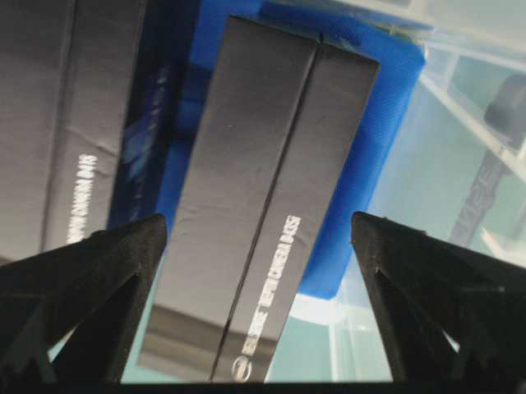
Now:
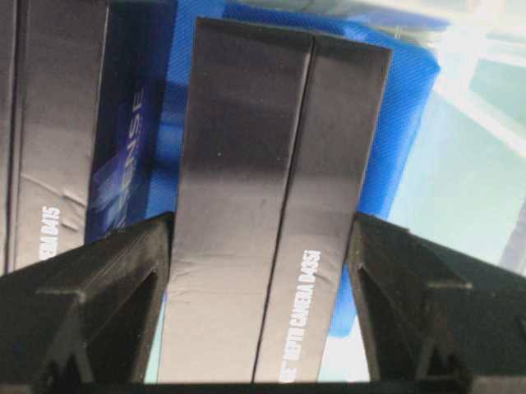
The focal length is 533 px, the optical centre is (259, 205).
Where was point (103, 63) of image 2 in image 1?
[138, 40]
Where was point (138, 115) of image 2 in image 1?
[163, 87]
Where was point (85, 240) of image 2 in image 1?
[114, 186]
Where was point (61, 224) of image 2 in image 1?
[94, 170]
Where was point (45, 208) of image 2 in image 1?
[83, 155]
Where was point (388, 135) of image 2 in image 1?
[377, 118]
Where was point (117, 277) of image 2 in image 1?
on the gripper
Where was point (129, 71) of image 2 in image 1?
[158, 48]
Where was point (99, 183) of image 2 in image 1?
[128, 139]
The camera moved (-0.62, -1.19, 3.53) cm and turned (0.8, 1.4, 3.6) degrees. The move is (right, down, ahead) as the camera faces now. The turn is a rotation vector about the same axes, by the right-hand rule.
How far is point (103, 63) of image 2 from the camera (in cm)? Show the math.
Same point in image 1: (138, 40)
Lens distortion: small
With the camera's turn undone = (138, 40) rotated by (-0.8, -1.4, -3.6) degrees = (115, 55)
Disparity in x = 115 - 103 = 12 px
Pixels from centre = 115 - 259 = -144 px
Depth = (focal length * move right - pixels from centre * move ahead) / disparity = (533 * (-0.62) - (-144) * 3.53) / 12 = (-330.46 - (-508.32)) / 12 = 177.86 / 12 = 14.8 cm
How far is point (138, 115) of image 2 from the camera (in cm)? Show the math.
Same point in image 1: (163, 87)
Lens distortion: small
With the camera's turn undone = (163, 87) rotated by (-0.8, -1.4, -3.6) degrees = (143, 101)
Disparity in y = 101 - 115 = -14 px
Pixels from centre = 101 - 205 = -104 px
Depth = (focal length * move down - pixels from centre * move ahead) / disparity = (533 * (-1.19) - (-104) * 3.53) / (-14) = (-634.27 - (-367.12)) / (-14) = -267.15 / (-14) = 19.1 cm
